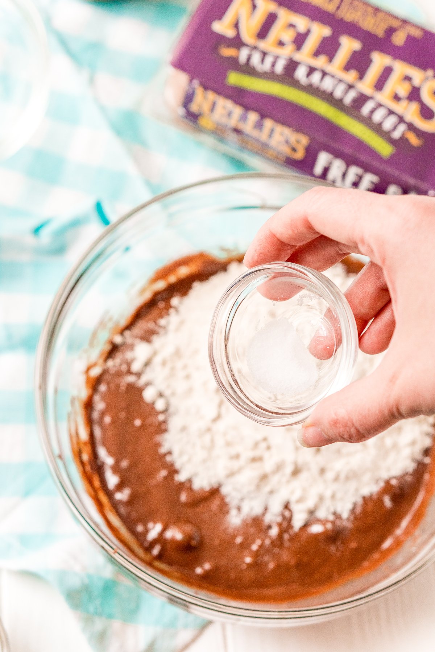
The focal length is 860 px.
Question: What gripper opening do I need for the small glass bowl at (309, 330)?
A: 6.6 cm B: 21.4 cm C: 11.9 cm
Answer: A

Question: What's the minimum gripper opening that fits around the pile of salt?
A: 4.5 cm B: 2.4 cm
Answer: B

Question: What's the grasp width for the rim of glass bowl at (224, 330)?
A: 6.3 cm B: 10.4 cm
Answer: A

